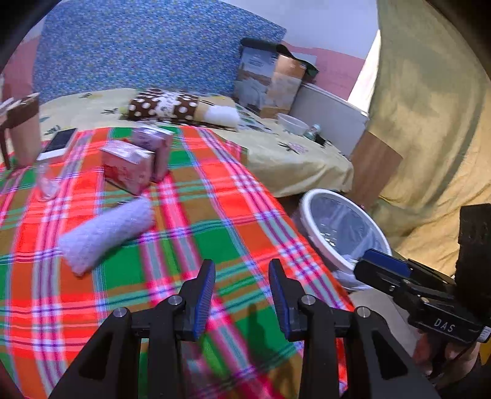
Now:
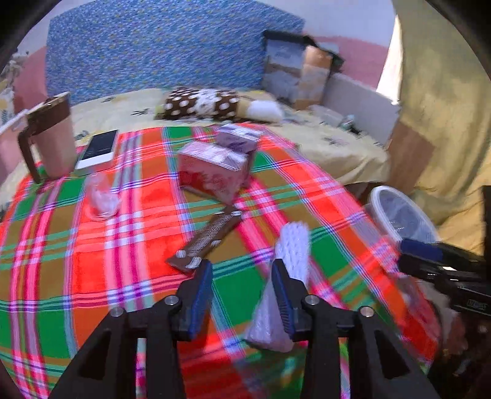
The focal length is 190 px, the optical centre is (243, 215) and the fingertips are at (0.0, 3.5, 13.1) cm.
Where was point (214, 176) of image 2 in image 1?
[123, 170]
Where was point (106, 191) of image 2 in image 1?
[50, 179]
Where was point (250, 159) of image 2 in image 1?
[157, 155]
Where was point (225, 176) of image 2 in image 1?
[130, 169]
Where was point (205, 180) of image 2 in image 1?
[118, 172]
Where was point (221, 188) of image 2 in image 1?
[129, 180]
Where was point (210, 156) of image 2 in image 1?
[121, 152]
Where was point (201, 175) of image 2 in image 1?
[115, 168]
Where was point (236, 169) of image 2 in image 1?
[136, 163]
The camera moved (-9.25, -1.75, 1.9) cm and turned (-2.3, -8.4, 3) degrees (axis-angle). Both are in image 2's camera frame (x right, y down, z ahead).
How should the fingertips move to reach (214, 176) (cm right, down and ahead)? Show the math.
Same point in image 1: (123, 170)
Lens distortion: too large to triangulate
Estimated depth ≈ 19.9 cm
Right of the camera = (x - centre x) × depth / focal length = (214 - 243) × 19.9 / 190 = -3.0 cm
Down from the camera = (y - centre y) × depth / focal length = (176 - 215) × 19.9 / 190 = -4.1 cm
From the fingertips = (right, down, depth) - fingertips = (-3.0, -4.1, 19.9) - (0.0, 3.5, 13.1) = (-3.0, -7.6, 6.8) cm
Between the fingers? no
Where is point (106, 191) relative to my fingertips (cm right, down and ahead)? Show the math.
Same point in image 1: (50, 179)
Lens distortion: too large to triangulate
Estimated depth ≈ 16.8 cm
Right of the camera ≈ -15.1 cm
Down from the camera ≈ -2.6 cm
From the fingertips = (right, down, depth) - fingertips = (-15.1, -2.6, 16.8) - (0.0, 3.5, 13.1) = (-15.1, -6.1, 3.7) cm
Between the fingers? no
